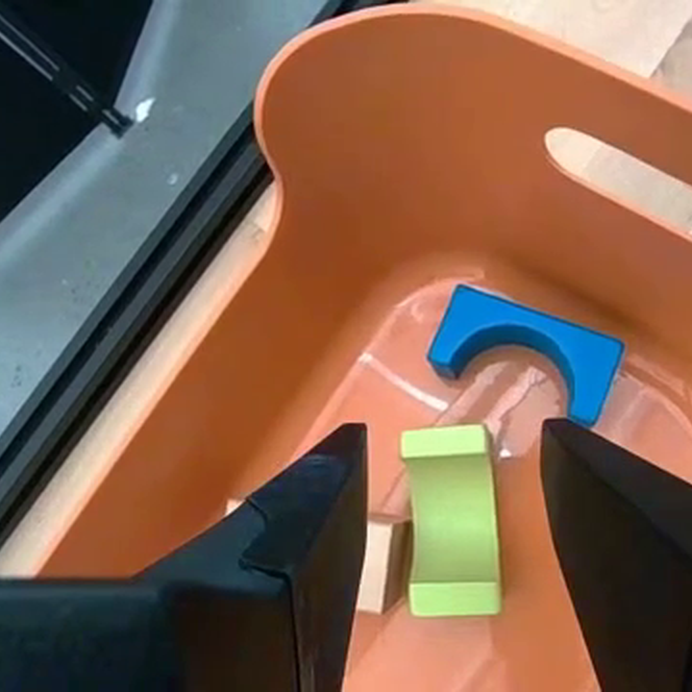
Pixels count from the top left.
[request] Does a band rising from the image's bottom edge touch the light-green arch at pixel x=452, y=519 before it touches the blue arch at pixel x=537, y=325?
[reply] yes
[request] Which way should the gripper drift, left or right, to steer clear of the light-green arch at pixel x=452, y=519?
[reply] left
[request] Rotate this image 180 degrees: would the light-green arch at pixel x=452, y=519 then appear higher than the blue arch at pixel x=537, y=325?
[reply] yes
